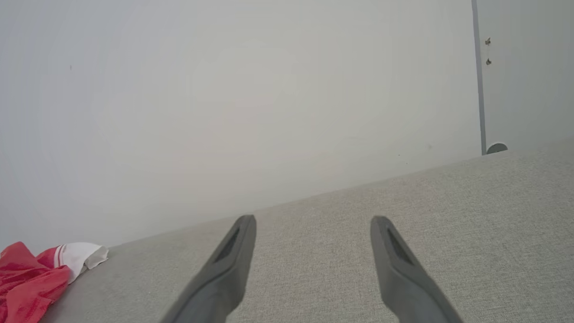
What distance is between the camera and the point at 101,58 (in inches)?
24.54

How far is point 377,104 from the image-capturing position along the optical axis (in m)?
0.581

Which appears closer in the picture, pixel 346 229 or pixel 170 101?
pixel 346 229

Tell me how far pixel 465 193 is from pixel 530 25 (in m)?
0.438

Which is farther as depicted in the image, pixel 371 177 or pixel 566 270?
pixel 371 177

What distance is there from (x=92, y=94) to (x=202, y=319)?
2.375 feet

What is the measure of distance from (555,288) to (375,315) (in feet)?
0.444

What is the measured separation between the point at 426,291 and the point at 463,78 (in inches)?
22.97

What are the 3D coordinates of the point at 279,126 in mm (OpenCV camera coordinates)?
(-16, -73, 626)

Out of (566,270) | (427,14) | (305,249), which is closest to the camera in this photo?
(566,270)

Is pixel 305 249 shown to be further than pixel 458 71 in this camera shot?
No

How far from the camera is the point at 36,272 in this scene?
492 millimetres

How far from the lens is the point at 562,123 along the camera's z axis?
576 millimetres

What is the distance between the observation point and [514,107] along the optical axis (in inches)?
22.97

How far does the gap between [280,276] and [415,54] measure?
0.464m

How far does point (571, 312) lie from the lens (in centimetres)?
17.7

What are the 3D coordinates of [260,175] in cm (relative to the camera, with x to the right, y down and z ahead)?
(-5.8, 3.3, 67.4)

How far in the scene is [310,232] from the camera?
364mm

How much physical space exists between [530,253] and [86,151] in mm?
829

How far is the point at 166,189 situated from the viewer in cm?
72.2

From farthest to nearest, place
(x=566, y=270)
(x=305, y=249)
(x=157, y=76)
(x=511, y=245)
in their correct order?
(x=157, y=76)
(x=305, y=249)
(x=511, y=245)
(x=566, y=270)

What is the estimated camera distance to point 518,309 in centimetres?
19.3

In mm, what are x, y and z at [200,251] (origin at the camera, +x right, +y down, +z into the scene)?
(-121, 128, 422)
